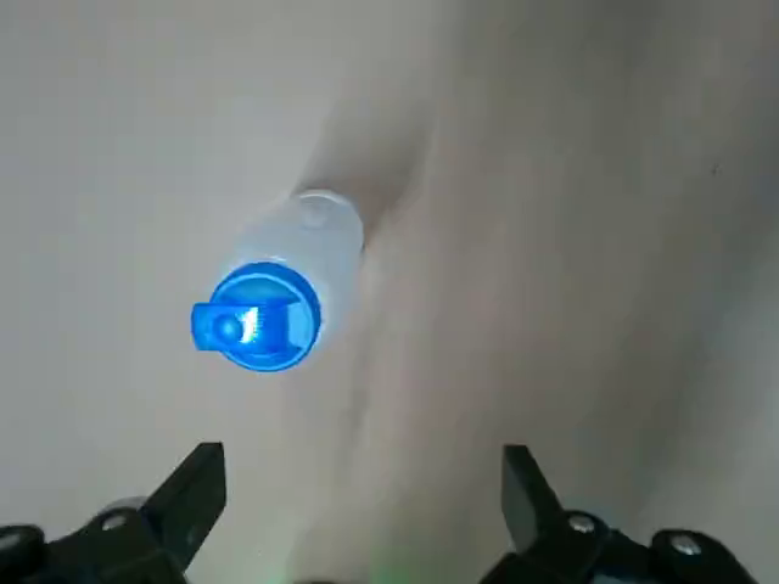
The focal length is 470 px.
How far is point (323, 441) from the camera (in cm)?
57.3
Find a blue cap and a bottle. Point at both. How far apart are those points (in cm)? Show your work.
Blue cap: at (261, 319), depth ≈ 25.5 cm
Bottle: at (285, 295), depth ≈ 25.8 cm
Gap across the image ≈ 1.8 cm
Depth gap = 25.8 - 25.5 = 0.3 cm
Total distance = √(gap across the image² + depth gap²) = √(1.8² + 0.3²) = 1.8 cm
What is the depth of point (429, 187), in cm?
47.6
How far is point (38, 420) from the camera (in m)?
0.557
